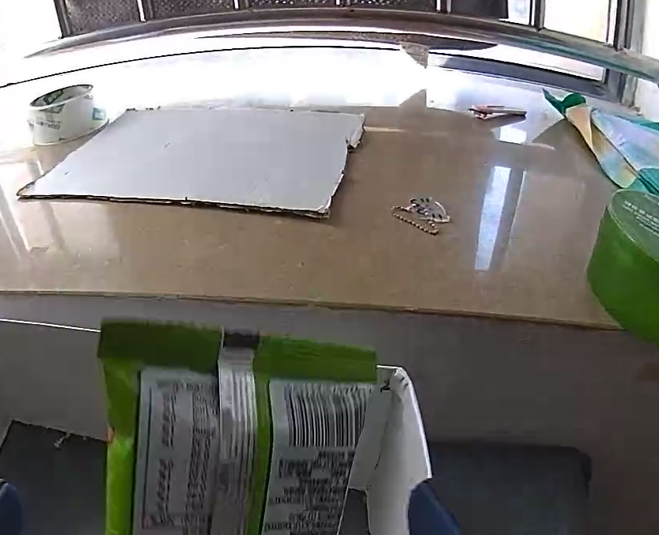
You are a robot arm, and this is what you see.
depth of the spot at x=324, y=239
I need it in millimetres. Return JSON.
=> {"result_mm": 306}
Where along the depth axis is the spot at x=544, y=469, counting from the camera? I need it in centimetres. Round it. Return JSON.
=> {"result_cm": 31}
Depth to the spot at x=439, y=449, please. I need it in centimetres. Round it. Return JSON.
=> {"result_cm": 32}
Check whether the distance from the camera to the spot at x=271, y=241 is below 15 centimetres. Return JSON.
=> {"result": false}
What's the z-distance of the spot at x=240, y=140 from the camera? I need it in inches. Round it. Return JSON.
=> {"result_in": 17}
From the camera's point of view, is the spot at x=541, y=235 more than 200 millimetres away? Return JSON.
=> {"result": true}
